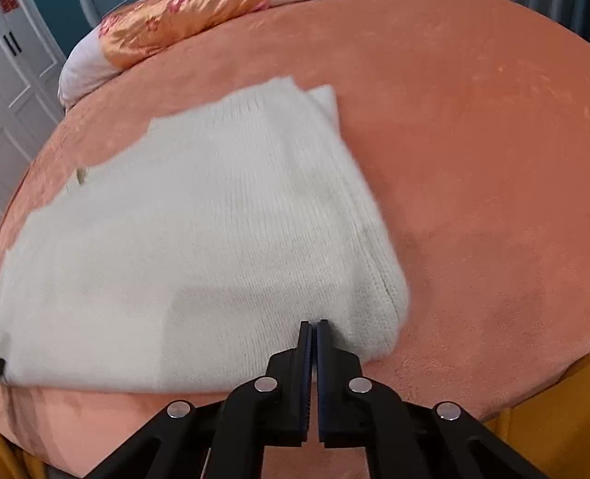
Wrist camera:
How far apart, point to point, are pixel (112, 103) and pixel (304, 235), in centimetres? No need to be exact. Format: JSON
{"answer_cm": 67}
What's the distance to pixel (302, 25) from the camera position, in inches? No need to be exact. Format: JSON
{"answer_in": 17}
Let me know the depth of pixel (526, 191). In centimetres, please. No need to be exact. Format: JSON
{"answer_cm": 15}
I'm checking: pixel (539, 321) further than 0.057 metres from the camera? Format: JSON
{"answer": true}
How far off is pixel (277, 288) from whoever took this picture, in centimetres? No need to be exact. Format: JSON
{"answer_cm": 14}
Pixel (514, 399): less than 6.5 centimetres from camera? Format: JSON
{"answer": false}
